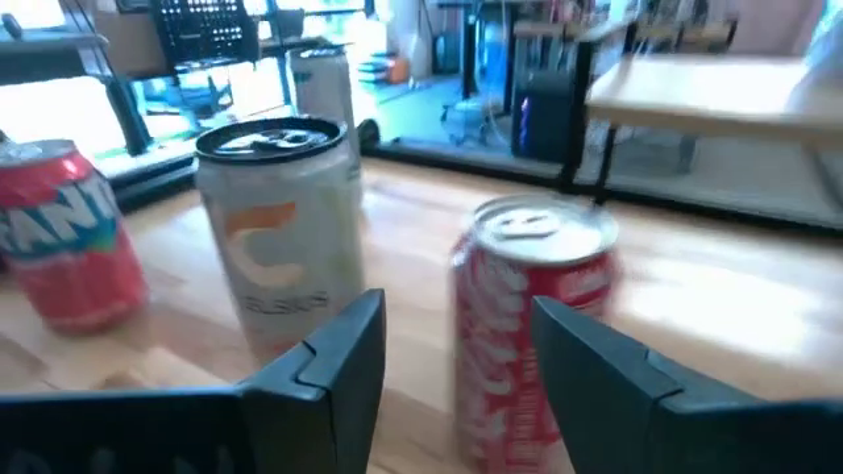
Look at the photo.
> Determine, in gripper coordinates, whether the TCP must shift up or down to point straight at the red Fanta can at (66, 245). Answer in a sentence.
In the gripper's own frame, pointing straight at the red Fanta can at (66, 245) requires the gripper to move down.
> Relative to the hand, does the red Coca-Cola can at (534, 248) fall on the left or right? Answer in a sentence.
To grasp the red Coca-Cola can at (534, 248), the jaws have to slide right.
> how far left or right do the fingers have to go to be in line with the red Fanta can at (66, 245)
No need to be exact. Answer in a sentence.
To be in line with the red Fanta can at (66, 245), the fingertips should slide 236 millimetres left.
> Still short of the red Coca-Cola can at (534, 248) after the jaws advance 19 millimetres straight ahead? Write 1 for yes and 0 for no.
1
